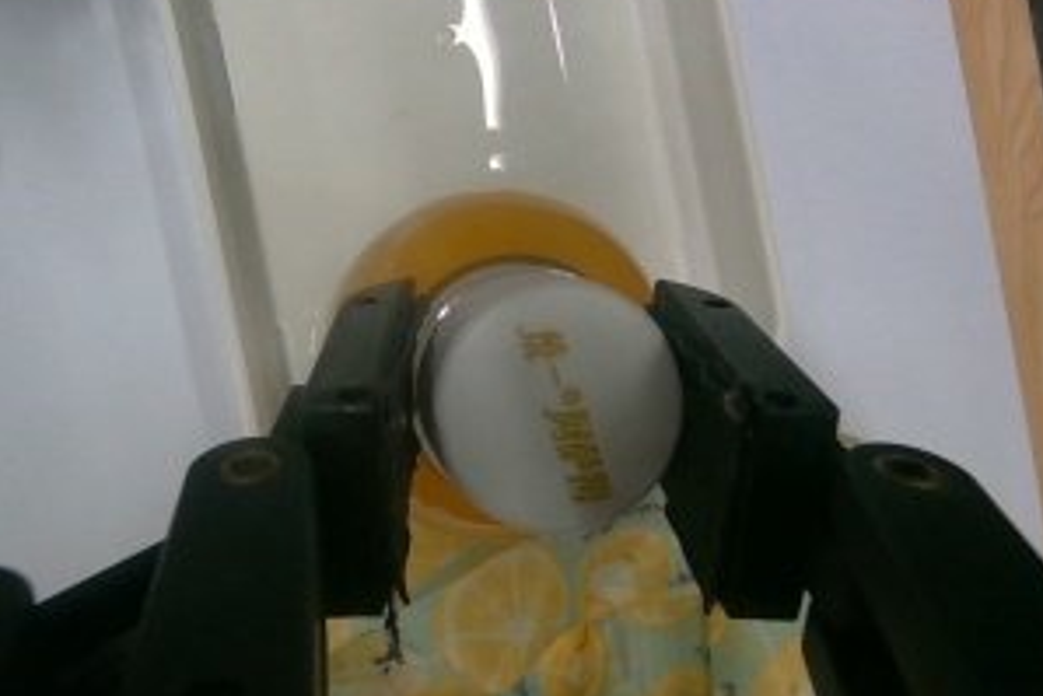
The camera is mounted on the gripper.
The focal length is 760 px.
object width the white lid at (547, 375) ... 3.1 centimetres
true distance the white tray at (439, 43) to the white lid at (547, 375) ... 24.0 centimetres
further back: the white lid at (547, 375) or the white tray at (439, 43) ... the white tray
